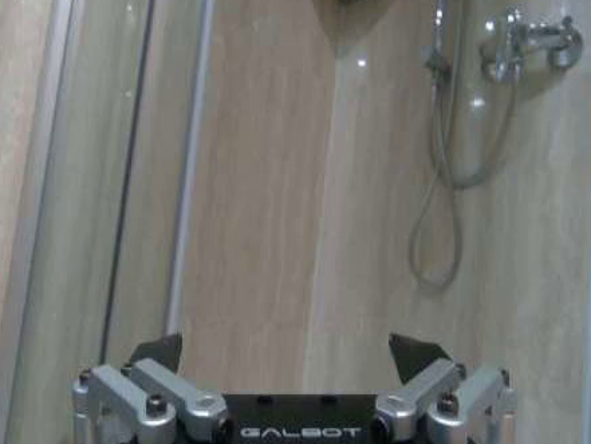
| straight-line distance the spot at pixel (295,255) to the spot at pixel (339,380) (m) | 0.30 |
| the spot at pixel (579,340) depth from viewpoint (m) | 0.92 |
| the spot at pixel (299,79) distance from the spot at pixel (374,283) (m) | 0.51 |
